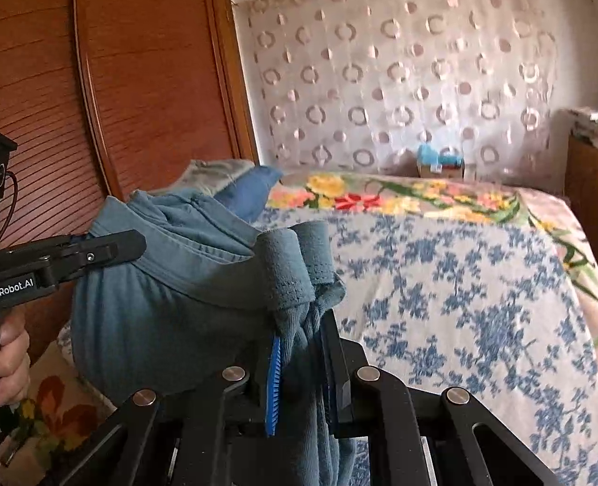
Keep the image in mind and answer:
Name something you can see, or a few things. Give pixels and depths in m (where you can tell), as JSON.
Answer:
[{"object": "wooden wardrobe", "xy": [65, 88]}, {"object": "pants", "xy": [169, 297], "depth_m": 0.156}, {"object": "bed", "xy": [468, 282], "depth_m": 0.324}]

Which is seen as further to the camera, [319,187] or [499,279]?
[319,187]

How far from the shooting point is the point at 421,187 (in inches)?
48.63

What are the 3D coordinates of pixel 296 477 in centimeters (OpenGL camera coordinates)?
(-0.1, -9.3, -9.0)

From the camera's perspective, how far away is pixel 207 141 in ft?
3.867

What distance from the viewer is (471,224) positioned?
0.436 meters

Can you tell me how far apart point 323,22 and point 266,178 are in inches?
71.65

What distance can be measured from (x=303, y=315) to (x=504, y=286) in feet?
1.055

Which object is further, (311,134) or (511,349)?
(311,134)

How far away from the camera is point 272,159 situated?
7.852 feet

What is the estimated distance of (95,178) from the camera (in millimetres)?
765

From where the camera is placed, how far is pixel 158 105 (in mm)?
920

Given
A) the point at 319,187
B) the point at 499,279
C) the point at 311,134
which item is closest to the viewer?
the point at 499,279

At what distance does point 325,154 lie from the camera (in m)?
2.167

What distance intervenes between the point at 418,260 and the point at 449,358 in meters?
0.167

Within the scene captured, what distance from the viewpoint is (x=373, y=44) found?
1599mm

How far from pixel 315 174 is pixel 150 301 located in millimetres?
1415

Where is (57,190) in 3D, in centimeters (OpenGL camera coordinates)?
(-71.7, 16.1, -64.7)
